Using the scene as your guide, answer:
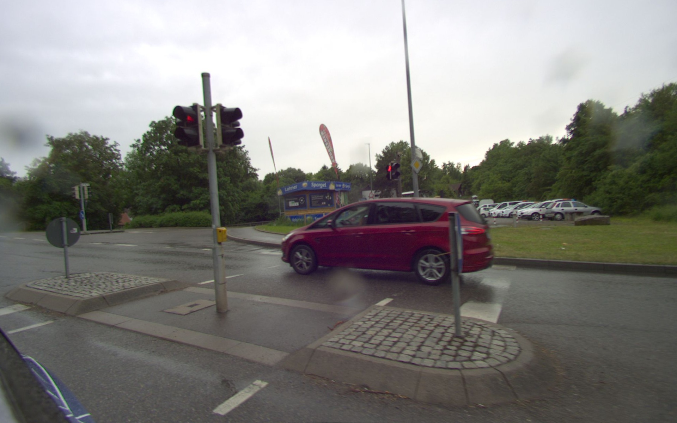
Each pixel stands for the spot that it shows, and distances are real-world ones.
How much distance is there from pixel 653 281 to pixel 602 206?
24517 millimetres

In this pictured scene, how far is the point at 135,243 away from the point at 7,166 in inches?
1168

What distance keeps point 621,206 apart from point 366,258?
2517cm

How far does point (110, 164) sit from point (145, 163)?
16269mm

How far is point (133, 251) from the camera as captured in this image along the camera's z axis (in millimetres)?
14077

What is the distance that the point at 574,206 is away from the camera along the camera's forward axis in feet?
85.8

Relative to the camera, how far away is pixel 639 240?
11164 mm

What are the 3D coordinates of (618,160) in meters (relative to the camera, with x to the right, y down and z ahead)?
(23.59, -3.97, 29.09)

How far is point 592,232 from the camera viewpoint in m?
14.1

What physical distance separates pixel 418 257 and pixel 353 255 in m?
1.32

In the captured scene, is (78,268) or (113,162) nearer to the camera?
(78,268)

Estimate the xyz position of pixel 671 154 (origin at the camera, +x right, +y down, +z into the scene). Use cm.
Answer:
(2068, -332, 2150)

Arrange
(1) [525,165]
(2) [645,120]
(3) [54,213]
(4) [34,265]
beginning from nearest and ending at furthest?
(4) [34,265] → (2) [645,120] → (3) [54,213] → (1) [525,165]

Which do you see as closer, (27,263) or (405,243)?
(405,243)

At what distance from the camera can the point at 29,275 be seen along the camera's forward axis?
8758 millimetres

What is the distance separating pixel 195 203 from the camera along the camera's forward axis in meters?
38.1

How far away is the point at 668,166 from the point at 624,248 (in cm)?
1880

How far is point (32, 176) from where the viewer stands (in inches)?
1379

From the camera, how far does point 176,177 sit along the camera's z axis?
1570 inches

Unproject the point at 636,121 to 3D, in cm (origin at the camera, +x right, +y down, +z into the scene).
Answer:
(2438, -693, 2829)

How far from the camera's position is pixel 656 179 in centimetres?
2260

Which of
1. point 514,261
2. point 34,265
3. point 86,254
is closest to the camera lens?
point 514,261

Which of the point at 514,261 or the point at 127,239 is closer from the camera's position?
the point at 514,261
